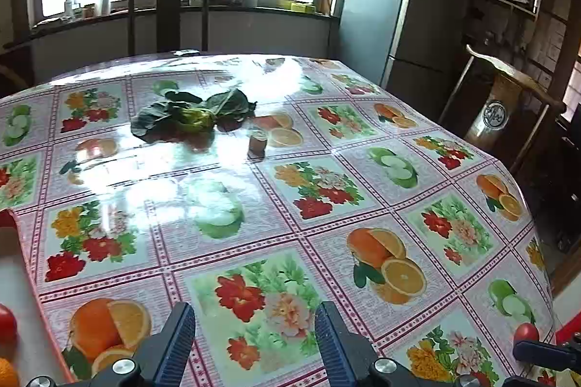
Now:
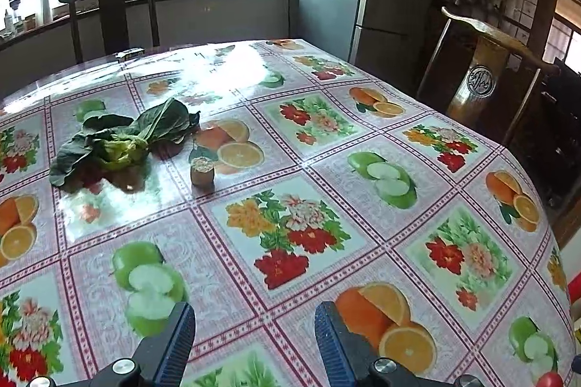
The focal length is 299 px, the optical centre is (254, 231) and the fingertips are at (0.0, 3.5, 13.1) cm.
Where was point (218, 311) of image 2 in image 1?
[265, 225]
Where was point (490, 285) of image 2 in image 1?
[473, 251]
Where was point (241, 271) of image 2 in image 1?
[283, 205]
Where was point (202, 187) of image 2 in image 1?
[256, 152]
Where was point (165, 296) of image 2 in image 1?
[227, 212]
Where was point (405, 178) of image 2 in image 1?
[410, 169]
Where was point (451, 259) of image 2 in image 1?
[441, 226]
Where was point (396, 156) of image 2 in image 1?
[404, 153]
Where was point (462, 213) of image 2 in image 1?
[453, 197]
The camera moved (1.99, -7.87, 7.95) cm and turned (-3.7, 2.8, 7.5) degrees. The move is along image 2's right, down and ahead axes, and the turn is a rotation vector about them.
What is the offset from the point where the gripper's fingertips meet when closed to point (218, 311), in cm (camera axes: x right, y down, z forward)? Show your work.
Same point in image 1: (265, 225)
Lens distortion: small
Corrected for the turn = (265, 225) rotated by (3.7, -2.8, -7.5) degrees = (248, 205)
Disparity in y = 205 - 311 = -106 px
Pixels from centre = 205 - 231 = -26 px
Depth = (focal length · move down - pixels from centre · move ahead) / disparity = (299 · (-7.87) - (-26) · 7.95) / (-106) = (-2353.13 - (-206.7)) / (-106) = -2146.43 / (-106) = 20.2 cm
Right of the camera = (x - centre x) · depth / focal length = (218 - 254) · 20.2 / 299 = -2.4 cm
Down from the camera = (y - centre y) · depth / focal length = (311 - 231) · 20.2 / 299 = 5.4 cm
Offset = (right, down, depth) - fingertips = (-2.4, 5.4, 20.2) - (0.0, 3.5, 13.1) = (-2.4, 1.9, 7.1) cm
Between the fingers? no
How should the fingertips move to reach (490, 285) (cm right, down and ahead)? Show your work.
Same point in image 1: (473, 251)
Lens distortion: too large to triangulate
Depth by eye ≈ 21.0 cm
Right of the camera ≈ 21.9 cm
Down from the camera ≈ 5.0 cm
Offset = (right, down, depth) - fingertips = (21.9, 5.0, 21.0) - (0.0, 3.5, 13.1) = (21.9, 1.5, 7.9) cm
Between the fingers? no
